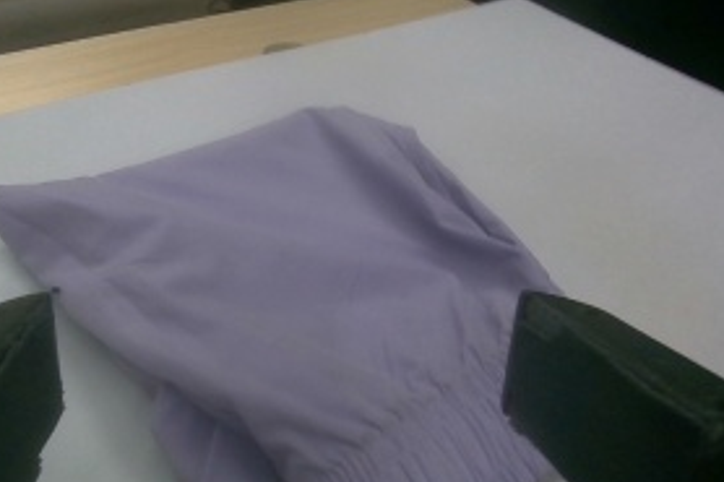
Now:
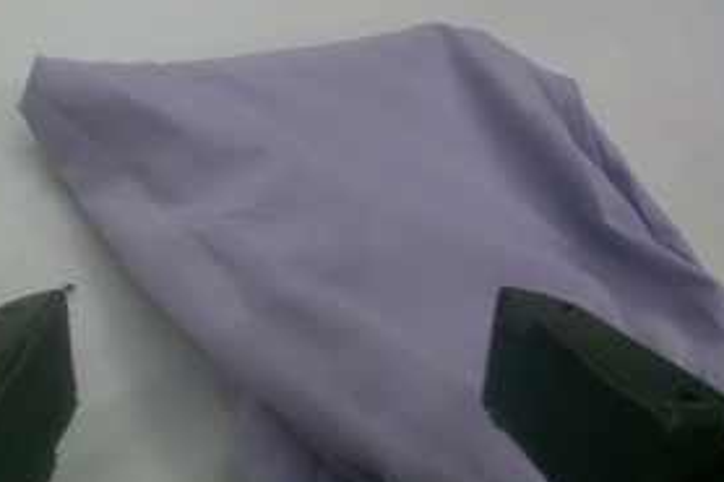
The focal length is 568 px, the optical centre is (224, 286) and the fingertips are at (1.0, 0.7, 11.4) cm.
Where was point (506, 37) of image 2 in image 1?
[365, 105]
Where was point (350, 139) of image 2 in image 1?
[234, 203]
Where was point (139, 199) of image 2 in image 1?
[75, 267]
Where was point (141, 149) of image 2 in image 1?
[73, 233]
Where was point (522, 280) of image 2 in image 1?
[387, 279]
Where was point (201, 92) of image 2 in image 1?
[121, 188]
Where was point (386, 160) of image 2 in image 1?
[263, 213]
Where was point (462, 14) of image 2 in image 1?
[334, 96]
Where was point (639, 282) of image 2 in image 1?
[479, 266]
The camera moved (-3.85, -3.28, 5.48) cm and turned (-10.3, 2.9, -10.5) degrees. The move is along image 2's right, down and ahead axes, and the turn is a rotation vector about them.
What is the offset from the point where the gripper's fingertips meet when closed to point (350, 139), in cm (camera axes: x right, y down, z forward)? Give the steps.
Match in image 1: (234, 203)
Lens distortion: small
With the camera's turn undone = (234, 203) rotated by (10.3, -2.9, 10.5) degrees = (230, 96)
Shift in x = 230 − 350 = -120 px
Pixels from centre = 230 − 224 = 6 px
Depth = (focal length × move right − pixels from centre × move ahead) / shift = (568 × (-3.85) − 6 × 5.48) / (-120) = (-2186.8 − 32.88) / (-120) = -2219.68 / (-120) = 18.5 cm
Right of the camera = (x − centre x) × depth / focal length = (350 − 224) × 18.5 / 568 = 4.1 cm
Down from the camera = (y − centre y) × depth / focal length = (139 − 286) × 18.5 / 568 = -4.8 cm
Offset = (right, down, depth) − fingertips = (4.1, -4.8, 18.5) − (1.0, 0.7, 11.4) = (3.1, -5.5, 7.1) cm
Between the fingers? no
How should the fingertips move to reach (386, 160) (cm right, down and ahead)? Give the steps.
Match in image 1: (263, 213)
Lens distortion: small
With the camera's turn undone = (263, 213) rotated by (10.3, -2.9, 10.5) degrees = (258, 113)
Shift in x = 258 − 386 = -128 px
Pixels from centre = 258 − 224 = 34 px
Depth = (focal length × move right − pixels from centre × move ahead) / shift = (568 × (-3.85) − 34 × 5.48) / (-128) = (-2186.8 − 186.32) / (-128) = -2373.12 / (-128) = 18.5 cm
Right of the camera = (x − centre x) × depth / focal length = (386 − 224) × 18.5 / 568 = 5.3 cm
Down from the camera = (y − centre y) × depth / focal length = (160 − 286) × 18.5 / 568 = -4.1 cm
Offset = (right, down, depth) − fingertips = (5.3, -4.1, 18.5) − (1.0, 0.7, 11.4) = (4.3, -4.8, 7.1) cm
Between the fingers? no
